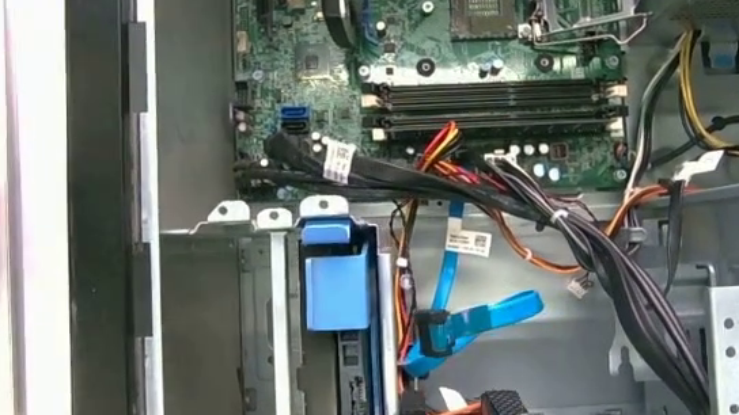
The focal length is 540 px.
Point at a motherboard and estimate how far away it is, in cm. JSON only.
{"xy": [408, 6], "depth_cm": 34.1}
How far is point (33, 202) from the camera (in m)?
0.351
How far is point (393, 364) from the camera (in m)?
0.202
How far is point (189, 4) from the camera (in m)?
0.264
